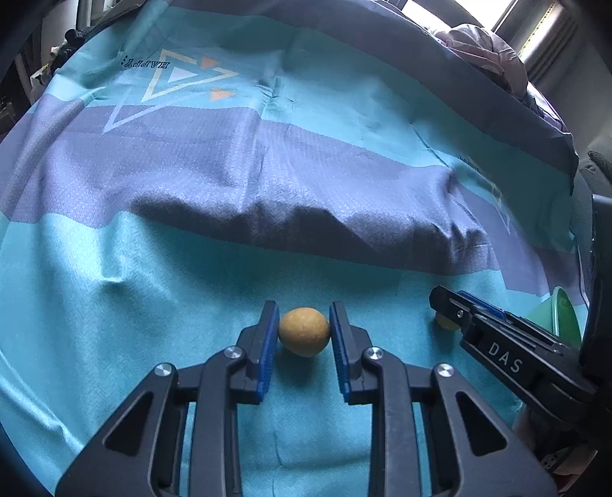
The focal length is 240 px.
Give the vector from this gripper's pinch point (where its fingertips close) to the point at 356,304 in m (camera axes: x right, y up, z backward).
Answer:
(0.032, 0.000, -0.015)

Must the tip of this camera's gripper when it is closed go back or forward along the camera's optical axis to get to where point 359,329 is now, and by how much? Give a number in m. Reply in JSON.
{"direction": "back", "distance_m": 0.034}

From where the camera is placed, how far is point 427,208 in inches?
7.33

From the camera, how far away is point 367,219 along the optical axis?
144 mm

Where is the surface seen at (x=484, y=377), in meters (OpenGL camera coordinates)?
(0.152, -0.109, -0.135)

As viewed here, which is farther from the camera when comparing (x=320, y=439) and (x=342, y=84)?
(x=342, y=84)

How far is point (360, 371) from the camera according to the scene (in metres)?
0.07

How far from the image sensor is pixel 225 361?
71 millimetres

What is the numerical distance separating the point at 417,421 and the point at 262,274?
0.461ft

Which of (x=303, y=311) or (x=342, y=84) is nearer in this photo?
(x=303, y=311)

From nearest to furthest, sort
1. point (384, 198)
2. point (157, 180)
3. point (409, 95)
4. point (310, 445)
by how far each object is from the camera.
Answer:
point (310, 445) → point (157, 180) → point (384, 198) → point (409, 95)

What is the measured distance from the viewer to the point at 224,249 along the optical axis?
120 mm

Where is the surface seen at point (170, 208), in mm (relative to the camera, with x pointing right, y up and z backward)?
(-71, 22, -106)

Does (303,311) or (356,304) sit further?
(356,304)

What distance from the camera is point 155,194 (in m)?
0.10

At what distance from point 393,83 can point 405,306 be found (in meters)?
0.38

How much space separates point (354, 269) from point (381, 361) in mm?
81

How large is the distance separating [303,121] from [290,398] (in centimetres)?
25.1

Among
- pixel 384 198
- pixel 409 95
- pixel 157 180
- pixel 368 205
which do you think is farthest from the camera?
pixel 409 95

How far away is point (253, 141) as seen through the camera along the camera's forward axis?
17.2cm

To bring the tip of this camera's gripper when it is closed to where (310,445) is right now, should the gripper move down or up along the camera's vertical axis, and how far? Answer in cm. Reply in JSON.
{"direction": "down", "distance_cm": 7.1}

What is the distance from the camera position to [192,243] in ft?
0.37

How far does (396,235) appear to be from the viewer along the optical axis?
0.15m

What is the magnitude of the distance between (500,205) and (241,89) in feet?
1.61

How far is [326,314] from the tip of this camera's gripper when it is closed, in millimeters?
13

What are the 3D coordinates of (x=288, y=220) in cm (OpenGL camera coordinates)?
(-1.0, 1.7, -12.7)

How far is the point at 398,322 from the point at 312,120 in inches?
8.75
